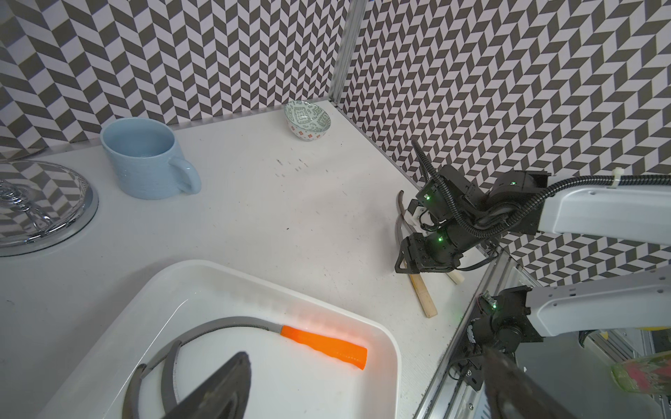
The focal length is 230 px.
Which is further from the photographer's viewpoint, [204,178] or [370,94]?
[370,94]

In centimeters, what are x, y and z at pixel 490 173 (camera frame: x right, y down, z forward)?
(37.3, -12.7, 64.8)

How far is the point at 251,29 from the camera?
52.1 centimetres

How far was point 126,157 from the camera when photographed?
337 mm

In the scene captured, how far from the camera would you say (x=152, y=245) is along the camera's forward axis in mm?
367

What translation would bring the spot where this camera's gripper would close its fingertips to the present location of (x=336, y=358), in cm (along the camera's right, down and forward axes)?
(-3.0, 15.6, 28.6)

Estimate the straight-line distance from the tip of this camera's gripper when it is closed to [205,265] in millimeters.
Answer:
301

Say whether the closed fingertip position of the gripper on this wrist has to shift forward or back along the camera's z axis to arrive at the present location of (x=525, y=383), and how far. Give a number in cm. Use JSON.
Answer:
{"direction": "back", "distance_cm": 2.4}

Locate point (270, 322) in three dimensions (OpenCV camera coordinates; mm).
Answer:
(-133, 149, 374)

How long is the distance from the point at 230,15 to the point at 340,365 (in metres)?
0.655

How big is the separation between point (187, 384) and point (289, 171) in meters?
0.401

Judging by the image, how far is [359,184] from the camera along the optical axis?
2.031 ft

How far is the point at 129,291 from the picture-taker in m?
0.328

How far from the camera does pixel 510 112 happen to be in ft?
1.849

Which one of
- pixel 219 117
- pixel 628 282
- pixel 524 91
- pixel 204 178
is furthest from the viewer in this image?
pixel 219 117

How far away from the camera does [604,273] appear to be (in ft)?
1.896

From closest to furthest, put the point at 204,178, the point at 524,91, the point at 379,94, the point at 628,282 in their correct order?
1. the point at 628,282
2. the point at 204,178
3. the point at 524,91
4. the point at 379,94

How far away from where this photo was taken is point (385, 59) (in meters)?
0.685

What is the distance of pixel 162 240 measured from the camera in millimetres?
377

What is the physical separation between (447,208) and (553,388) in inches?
18.39

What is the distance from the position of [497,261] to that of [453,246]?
1.160 ft

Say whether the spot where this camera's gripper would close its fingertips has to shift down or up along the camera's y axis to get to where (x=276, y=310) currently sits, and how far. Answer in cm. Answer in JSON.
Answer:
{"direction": "down", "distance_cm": 8.2}

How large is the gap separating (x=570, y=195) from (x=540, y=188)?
30 mm

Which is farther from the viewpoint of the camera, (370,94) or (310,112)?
(370,94)

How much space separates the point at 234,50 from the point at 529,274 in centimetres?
92.7

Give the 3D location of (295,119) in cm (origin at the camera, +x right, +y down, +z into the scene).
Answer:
(-15.7, -26.0, 62.9)

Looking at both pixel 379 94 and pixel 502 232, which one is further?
pixel 379 94
